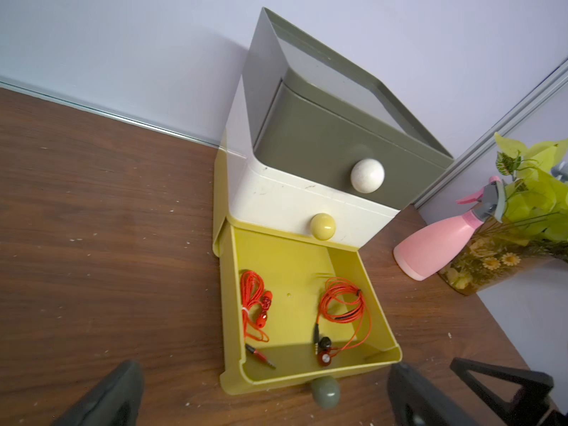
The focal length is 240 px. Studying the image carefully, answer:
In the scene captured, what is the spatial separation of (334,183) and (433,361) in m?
0.337

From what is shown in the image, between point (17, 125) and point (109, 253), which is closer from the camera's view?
point (109, 253)

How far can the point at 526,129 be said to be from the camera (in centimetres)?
62.1

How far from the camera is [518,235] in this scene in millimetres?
479

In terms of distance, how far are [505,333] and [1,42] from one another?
1028 mm

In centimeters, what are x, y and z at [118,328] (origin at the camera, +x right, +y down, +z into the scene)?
(-15.3, 10.0, 20.6)

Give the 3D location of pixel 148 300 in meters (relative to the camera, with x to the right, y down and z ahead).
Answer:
(-0.140, 0.085, 0.235)

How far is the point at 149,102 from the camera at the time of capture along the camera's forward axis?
1.345 feet

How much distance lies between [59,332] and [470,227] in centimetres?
58.7

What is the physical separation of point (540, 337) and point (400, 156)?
0.591m

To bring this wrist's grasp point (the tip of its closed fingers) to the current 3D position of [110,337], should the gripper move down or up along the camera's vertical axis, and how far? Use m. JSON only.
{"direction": "down", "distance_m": 0.047}

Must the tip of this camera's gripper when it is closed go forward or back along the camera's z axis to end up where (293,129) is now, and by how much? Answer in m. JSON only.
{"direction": "forward", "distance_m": 0.109}

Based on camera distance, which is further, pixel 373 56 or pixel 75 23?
pixel 373 56

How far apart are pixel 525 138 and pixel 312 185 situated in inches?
26.53

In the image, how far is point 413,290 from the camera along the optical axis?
479 millimetres

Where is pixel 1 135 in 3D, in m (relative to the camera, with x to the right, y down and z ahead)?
(-0.340, -0.088, 0.276)

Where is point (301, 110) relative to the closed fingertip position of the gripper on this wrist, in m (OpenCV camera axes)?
(0.018, -0.130, 0.100)

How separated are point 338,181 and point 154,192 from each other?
0.820 feet

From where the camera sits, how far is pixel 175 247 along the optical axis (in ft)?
0.948

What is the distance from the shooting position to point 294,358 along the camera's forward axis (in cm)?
26.1

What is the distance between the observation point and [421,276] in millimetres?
497

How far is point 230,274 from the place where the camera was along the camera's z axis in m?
0.247

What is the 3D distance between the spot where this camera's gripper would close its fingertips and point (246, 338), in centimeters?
17.9

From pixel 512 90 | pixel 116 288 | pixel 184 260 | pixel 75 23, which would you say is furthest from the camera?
pixel 512 90

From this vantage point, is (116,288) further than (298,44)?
No

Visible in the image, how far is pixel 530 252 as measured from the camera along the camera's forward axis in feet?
1.545

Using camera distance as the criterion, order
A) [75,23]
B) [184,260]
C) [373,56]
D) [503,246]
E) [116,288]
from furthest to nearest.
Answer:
[503,246]
[373,56]
[75,23]
[184,260]
[116,288]
